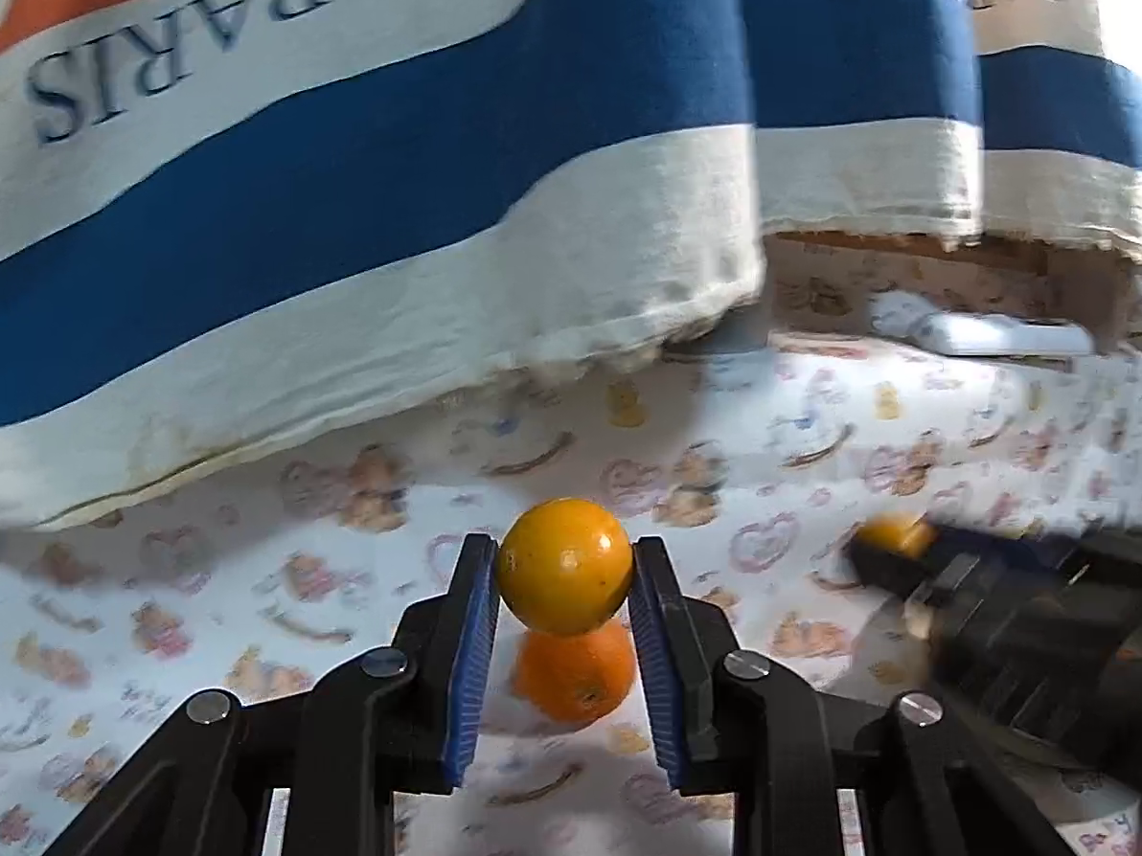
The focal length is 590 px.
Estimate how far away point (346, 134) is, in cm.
16.0
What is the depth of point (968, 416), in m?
0.263
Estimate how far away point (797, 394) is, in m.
0.248
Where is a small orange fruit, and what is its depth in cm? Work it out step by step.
Position in the image: (567, 557)
Endpoints: (551, 632), (578, 498)
Span in pixels = √((578 - 551)² + (632 - 498)²) = 137 px
Actual span ≈ 2.7 cm
Distance from the camera = focal length · actual span / span in pixels = 590 · 2.7 / 137 = 11.6 cm
